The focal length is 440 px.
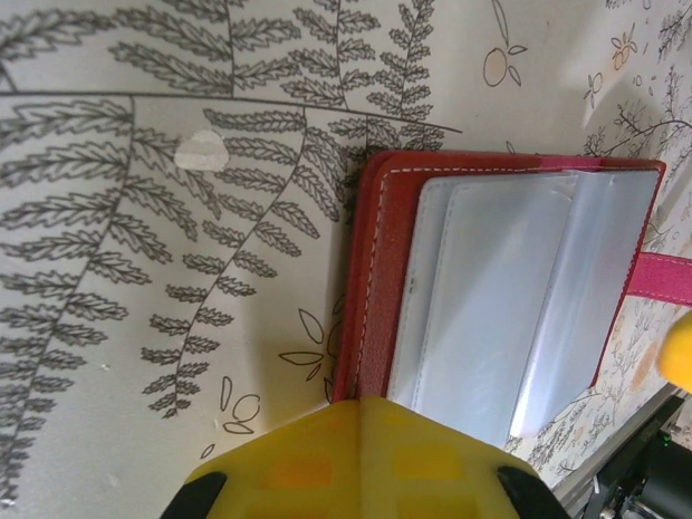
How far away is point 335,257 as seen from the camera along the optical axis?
83mm

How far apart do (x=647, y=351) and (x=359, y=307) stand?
295mm

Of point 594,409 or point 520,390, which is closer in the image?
point 520,390

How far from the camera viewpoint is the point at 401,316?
9.2cm

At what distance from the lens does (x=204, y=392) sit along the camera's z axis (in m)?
0.07

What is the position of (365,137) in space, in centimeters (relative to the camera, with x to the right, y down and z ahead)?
(0.4, -2.2, 7.8)

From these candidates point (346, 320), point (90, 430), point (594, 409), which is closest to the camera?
point (90, 430)

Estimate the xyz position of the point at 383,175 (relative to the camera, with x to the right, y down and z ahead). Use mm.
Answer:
(7, -15, 76)

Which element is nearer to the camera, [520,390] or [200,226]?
[200,226]

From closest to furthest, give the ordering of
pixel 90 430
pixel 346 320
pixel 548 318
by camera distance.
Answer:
pixel 90 430 < pixel 346 320 < pixel 548 318

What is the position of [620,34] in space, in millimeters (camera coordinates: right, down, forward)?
(80, -66, 125)

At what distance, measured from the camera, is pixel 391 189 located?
0.08m

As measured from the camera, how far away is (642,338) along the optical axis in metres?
0.27

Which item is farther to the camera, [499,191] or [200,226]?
[499,191]

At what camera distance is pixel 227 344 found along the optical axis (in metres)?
0.07

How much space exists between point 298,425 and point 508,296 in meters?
0.07

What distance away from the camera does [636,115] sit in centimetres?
15.1

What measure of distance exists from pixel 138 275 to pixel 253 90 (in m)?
0.03

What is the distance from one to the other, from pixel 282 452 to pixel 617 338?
0.741 ft

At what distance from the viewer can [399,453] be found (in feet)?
0.23

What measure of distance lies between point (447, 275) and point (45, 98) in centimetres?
7.8

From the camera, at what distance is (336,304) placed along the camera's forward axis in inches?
3.44

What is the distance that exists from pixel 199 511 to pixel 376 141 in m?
0.06
